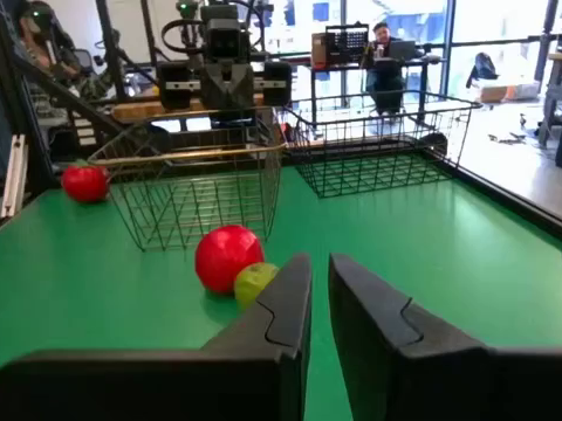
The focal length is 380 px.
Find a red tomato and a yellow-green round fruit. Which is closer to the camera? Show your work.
Red tomato: pixel (83, 179), depth: about 63.2 cm
Yellow-green round fruit: pixel (254, 276), depth: about 34.8 cm
Comparison: 34.8 < 63.2
Answer: yellow-green round fruit
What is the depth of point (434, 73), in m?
3.972
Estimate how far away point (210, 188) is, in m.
0.672
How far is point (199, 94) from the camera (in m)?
0.555
